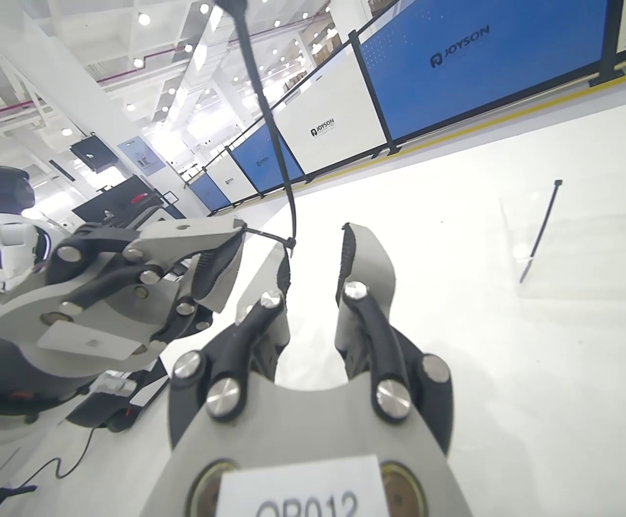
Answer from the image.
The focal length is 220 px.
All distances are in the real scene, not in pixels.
the point at x=252, y=142–the point at x=146, y=437 distance:
2.9 m
the point at x=380, y=106–the point at x=293, y=336 distance:
2.0 m
the point at x=192, y=362–the point at x=71, y=175 distance:
4.8 m
depth to the point at x=146, y=437:
1.4 m
the point at x=71, y=175 distance from viewpoint:
3.1 m
the point at x=380, y=106 z-depth:
1.7 m
the point at x=448, y=81 distance from lens:
1.4 m
far object the point at x=252, y=142 vs the point at x=293, y=336:
the point at x=252, y=142
